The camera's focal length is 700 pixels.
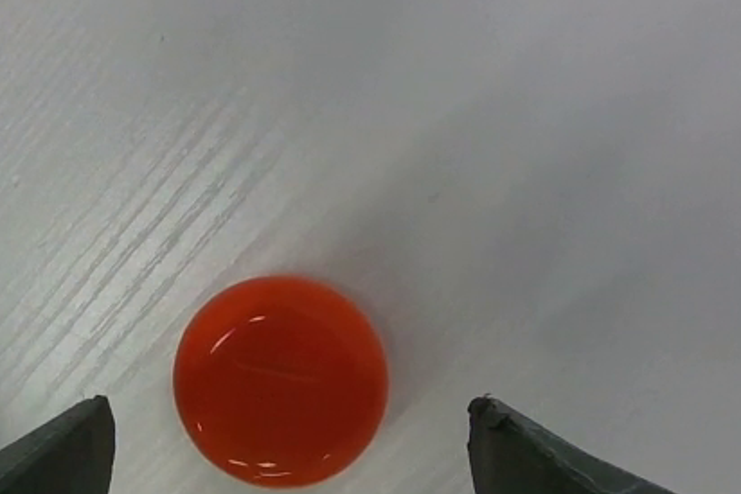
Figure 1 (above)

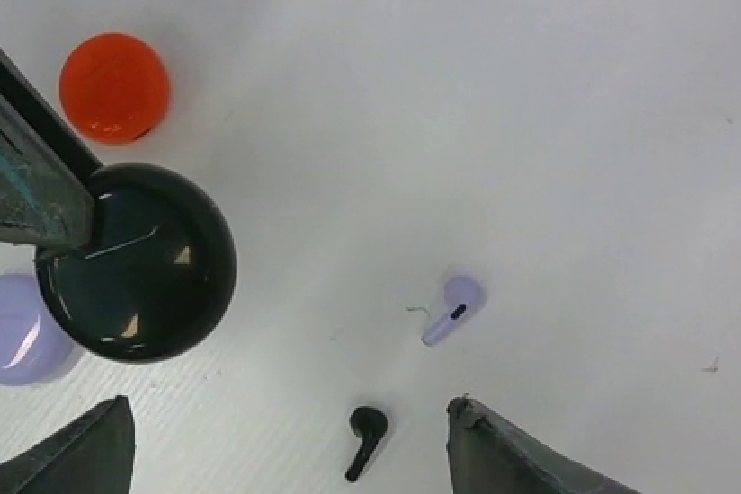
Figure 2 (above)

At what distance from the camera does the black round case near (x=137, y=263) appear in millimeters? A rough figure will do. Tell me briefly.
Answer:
Roughly 163 millimeters from the viewpoint.
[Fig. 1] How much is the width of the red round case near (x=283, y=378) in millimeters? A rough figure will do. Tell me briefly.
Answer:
Around 48 millimeters across.
